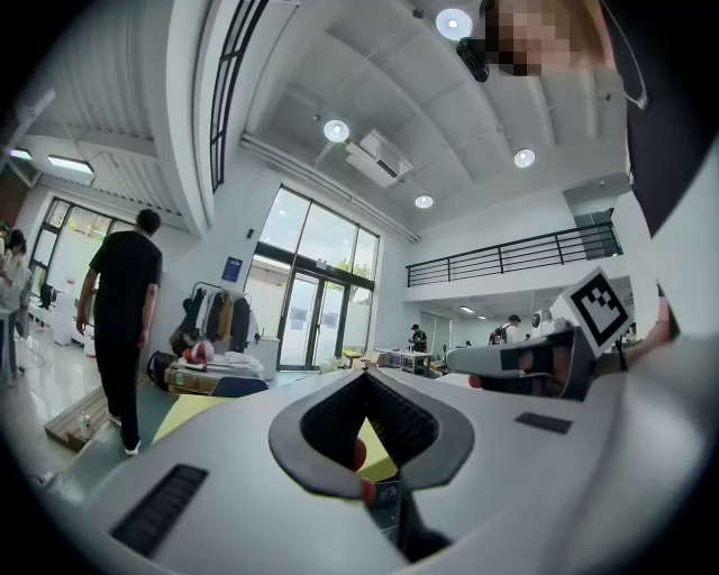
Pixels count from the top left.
- What depth does the camera see point (x=336, y=263) at?
1: 240 cm
2: 467 cm
3: 905 cm
- 2
- What depth does the camera see point (x=270, y=263) at?
1: 713 cm
2: 358 cm
- 2
- What depth does the camera see point (x=226, y=291) at?
1: 700 cm
2: 247 cm
3: 350 cm
4: 495 cm
- 2
- What depth does the camera see point (x=351, y=266) at?
1: 825 cm
2: 1369 cm
3: 497 cm
- 3
- What depth does the camera see point (x=338, y=184) at?
1: 407 cm
2: 218 cm
3: 1417 cm
4: 760 cm
- 1
- What depth does the camera see point (x=266, y=215) at?
1: 225 cm
2: 335 cm
- 2
